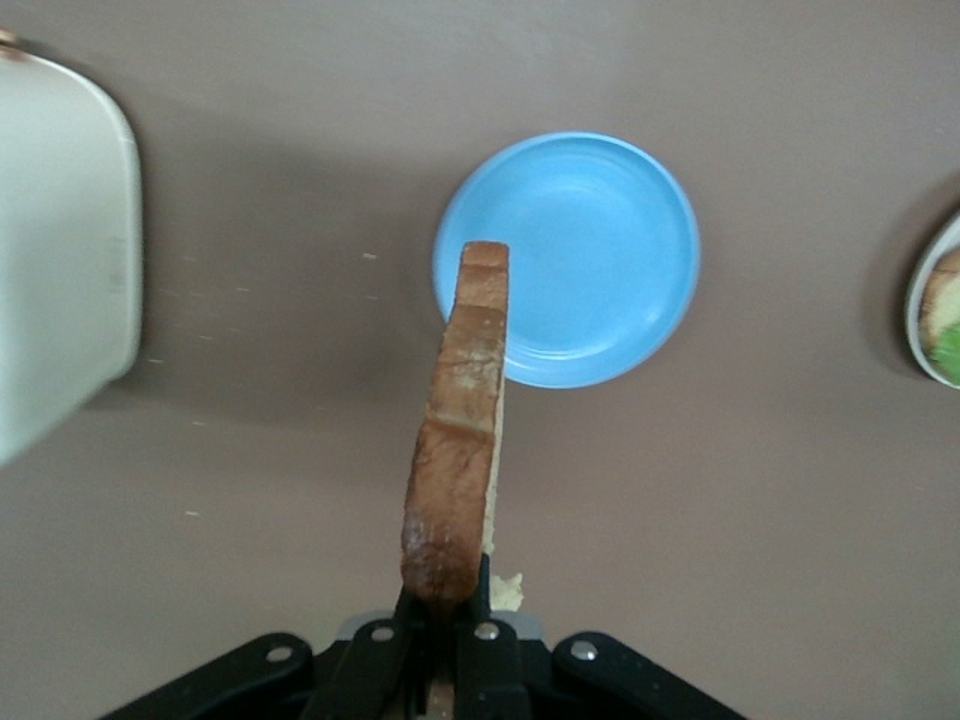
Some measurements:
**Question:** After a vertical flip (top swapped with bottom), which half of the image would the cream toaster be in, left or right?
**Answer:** left

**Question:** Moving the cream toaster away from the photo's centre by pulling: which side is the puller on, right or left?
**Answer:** left

